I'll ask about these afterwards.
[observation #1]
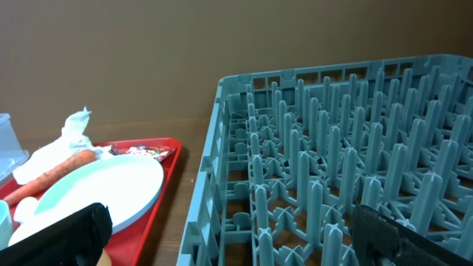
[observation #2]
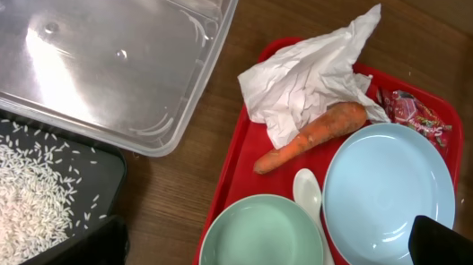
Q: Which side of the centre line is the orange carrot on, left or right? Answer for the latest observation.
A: right
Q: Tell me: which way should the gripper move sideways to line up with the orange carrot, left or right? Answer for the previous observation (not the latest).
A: left
